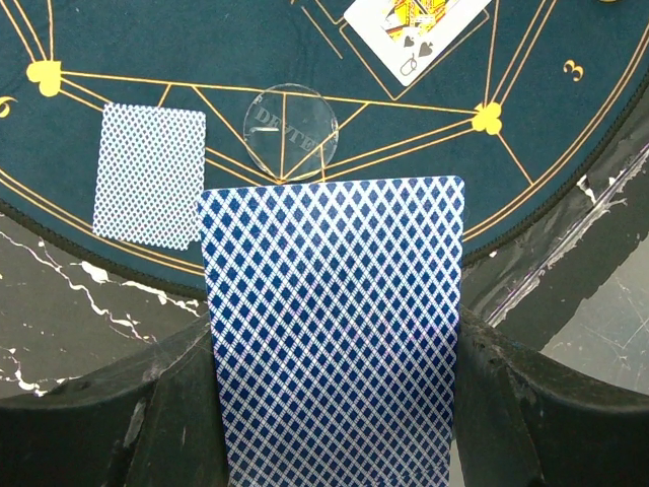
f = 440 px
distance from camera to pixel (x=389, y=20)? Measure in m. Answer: 0.291 m
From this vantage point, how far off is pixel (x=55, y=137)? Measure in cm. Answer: 29.0 cm
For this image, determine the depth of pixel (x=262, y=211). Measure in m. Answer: 0.099 m
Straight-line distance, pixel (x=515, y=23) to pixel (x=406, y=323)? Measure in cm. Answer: 28.1 cm
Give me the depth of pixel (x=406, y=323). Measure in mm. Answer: 110 mm
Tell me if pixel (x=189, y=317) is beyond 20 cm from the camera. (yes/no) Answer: yes
